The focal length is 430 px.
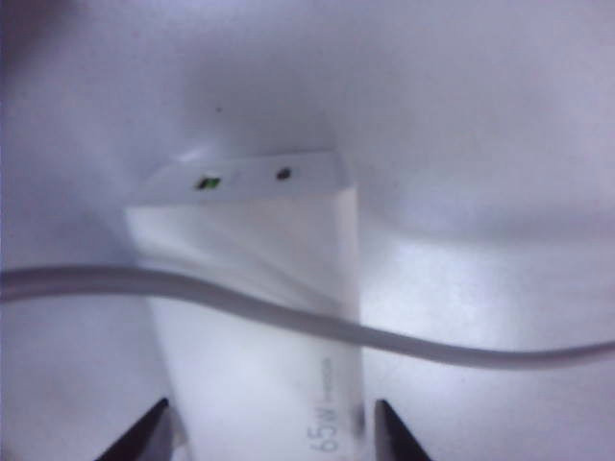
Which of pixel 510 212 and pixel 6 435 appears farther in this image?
pixel 6 435

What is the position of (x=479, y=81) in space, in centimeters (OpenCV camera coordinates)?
(3.8, -3.5, 10.1)

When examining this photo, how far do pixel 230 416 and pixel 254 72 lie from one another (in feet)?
0.273

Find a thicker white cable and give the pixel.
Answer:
[461,354]

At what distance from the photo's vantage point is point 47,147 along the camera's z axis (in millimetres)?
108

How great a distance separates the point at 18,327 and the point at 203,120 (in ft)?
0.283

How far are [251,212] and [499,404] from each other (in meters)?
0.107

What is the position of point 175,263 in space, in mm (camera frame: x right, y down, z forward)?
(-30, 7, 92)

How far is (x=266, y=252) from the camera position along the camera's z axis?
0.311ft

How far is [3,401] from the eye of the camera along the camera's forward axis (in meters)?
0.143

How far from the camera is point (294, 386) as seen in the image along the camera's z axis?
0.345ft

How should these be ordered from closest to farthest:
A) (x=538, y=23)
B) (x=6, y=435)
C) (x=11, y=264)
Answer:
1. (x=538, y=23)
2. (x=11, y=264)
3. (x=6, y=435)

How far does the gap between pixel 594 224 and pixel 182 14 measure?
114mm

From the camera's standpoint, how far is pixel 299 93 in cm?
10.3

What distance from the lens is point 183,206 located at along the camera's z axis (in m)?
0.090

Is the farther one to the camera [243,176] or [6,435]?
[6,435]

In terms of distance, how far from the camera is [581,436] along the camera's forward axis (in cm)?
14.8

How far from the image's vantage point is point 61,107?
104 millimetres
